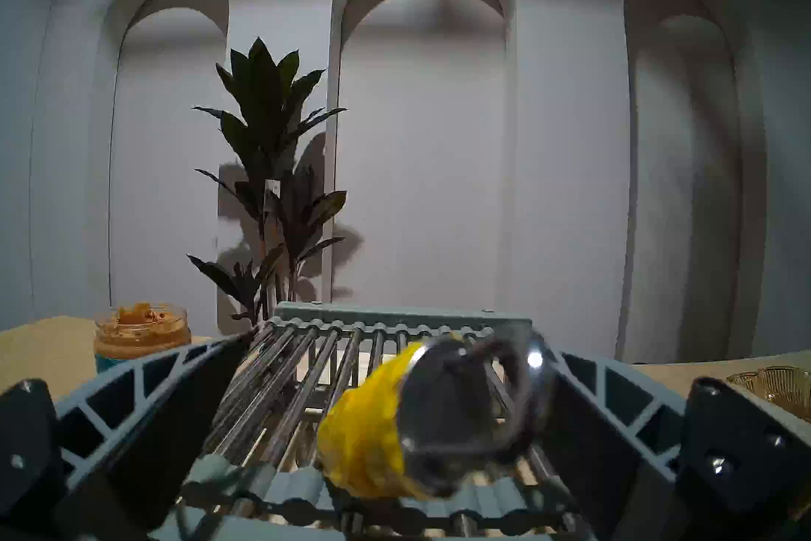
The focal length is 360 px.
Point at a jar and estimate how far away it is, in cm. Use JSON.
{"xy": [135, 331], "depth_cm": 24.5}
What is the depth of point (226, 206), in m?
1.598
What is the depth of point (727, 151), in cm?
150.8
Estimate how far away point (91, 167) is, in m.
1.716
